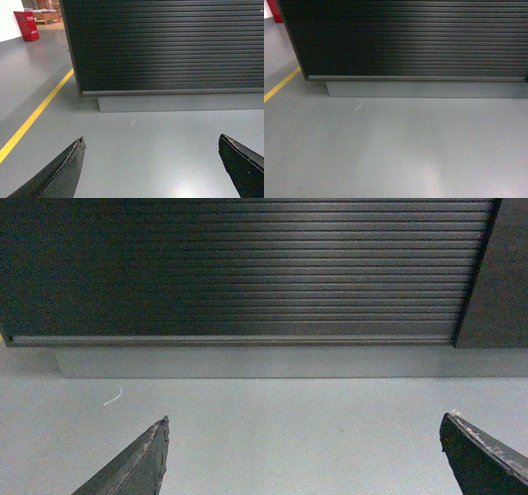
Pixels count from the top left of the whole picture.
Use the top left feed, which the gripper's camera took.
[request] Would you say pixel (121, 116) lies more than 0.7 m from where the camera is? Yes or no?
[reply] yes
